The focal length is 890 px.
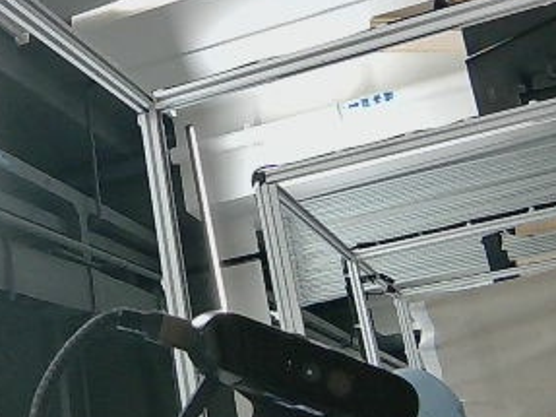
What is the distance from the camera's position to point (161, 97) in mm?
1513

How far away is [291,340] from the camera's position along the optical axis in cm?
34.1

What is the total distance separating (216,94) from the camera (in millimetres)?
1514

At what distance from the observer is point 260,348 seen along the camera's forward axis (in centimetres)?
33.5

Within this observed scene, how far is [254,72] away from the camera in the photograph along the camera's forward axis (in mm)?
1490

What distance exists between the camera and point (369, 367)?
350 mm
